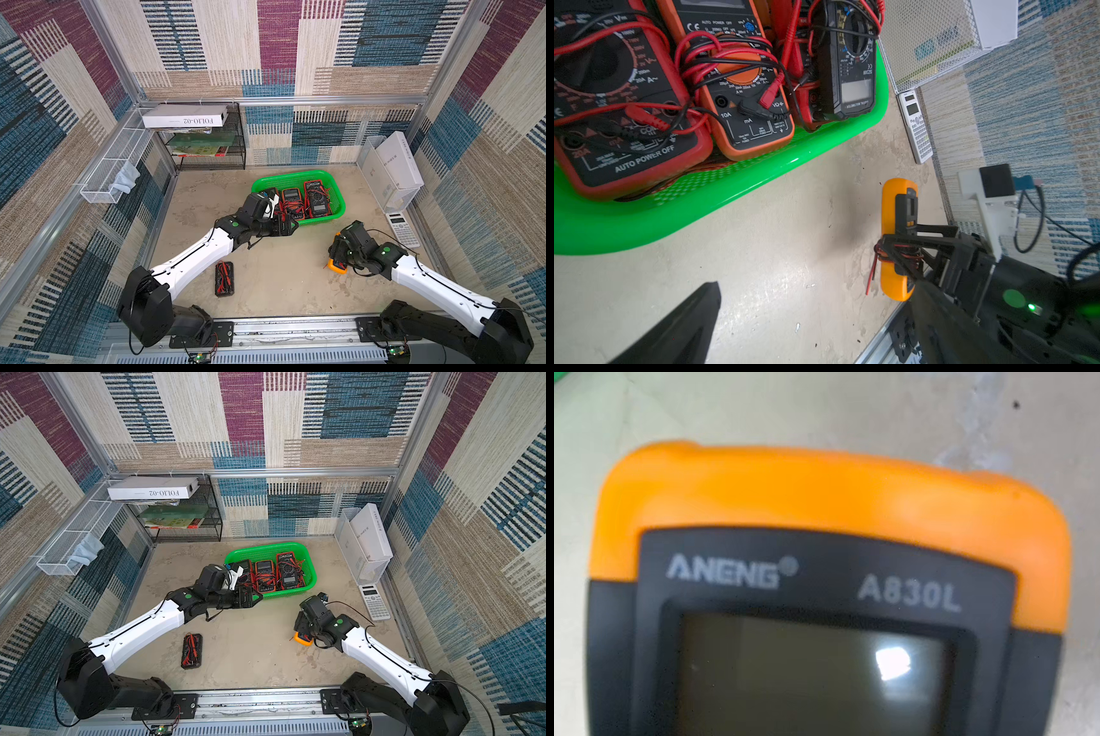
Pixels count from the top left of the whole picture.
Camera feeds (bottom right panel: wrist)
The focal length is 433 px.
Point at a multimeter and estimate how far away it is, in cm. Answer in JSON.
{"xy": [831, 500], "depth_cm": 6.3}
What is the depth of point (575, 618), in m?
0.22
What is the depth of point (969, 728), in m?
0.07
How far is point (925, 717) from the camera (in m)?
0.07
